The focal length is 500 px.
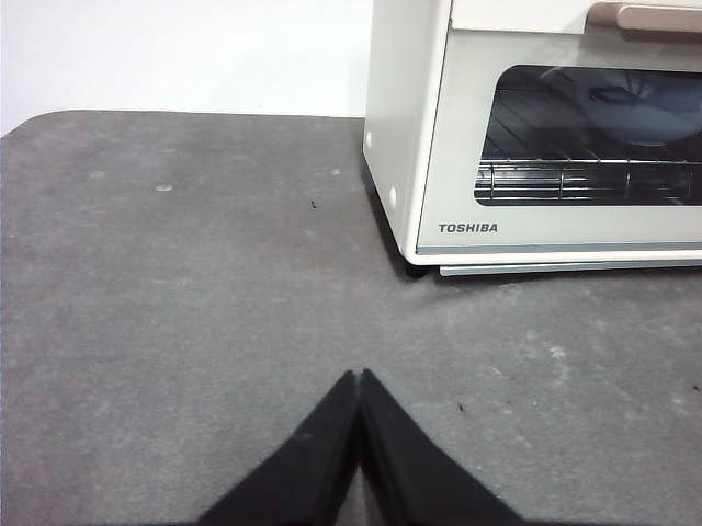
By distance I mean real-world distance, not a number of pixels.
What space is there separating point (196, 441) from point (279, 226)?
0.721ft

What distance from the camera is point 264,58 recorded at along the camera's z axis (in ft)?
2.112

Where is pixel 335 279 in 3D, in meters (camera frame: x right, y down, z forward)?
(-0.018, 0.012, 0.367)

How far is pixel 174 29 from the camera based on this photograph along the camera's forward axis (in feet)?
2.011

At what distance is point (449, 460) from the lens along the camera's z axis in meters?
0.076

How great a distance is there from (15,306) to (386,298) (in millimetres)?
241

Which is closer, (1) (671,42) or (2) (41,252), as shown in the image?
(1) (671,42)

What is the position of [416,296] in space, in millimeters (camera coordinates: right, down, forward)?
(41, 24, 355)

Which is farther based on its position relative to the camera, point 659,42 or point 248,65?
point 248,65

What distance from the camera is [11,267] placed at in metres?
0.355

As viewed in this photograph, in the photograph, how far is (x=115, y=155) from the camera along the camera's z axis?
0.536 metres

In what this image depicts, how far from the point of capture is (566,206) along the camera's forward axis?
0.338 m

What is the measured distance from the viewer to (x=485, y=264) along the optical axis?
1.162 ft

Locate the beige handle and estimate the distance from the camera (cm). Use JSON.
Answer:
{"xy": [658, 16], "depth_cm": 24.3}

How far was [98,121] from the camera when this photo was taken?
626 millimetres

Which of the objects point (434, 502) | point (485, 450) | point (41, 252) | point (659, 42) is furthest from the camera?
point (41, 252)

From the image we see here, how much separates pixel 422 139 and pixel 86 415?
0.236m

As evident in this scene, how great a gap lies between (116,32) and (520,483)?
651 mm
